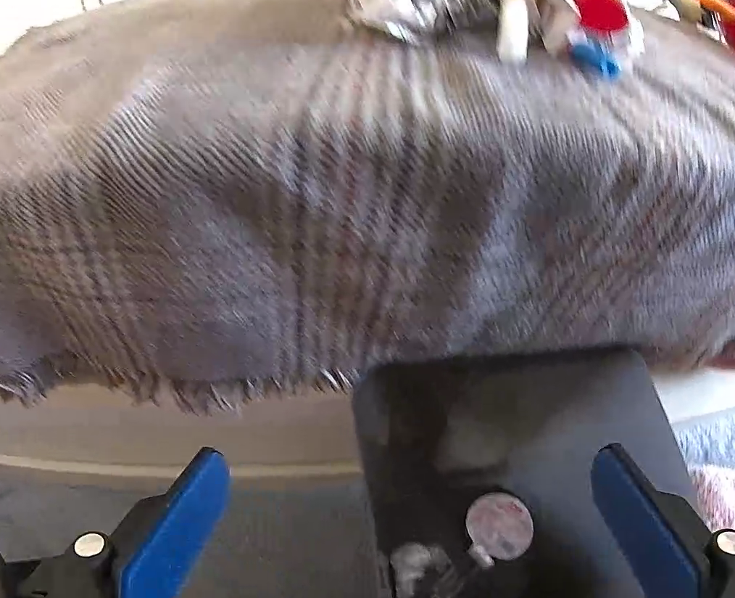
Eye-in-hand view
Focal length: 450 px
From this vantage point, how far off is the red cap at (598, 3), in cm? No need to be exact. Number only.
17

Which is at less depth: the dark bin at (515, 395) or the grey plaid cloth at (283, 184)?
grey plaid cloth

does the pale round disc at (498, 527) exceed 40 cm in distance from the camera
no

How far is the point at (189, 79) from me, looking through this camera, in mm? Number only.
164

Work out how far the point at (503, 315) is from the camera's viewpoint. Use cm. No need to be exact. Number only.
20

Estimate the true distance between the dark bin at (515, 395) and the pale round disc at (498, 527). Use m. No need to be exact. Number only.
0.08

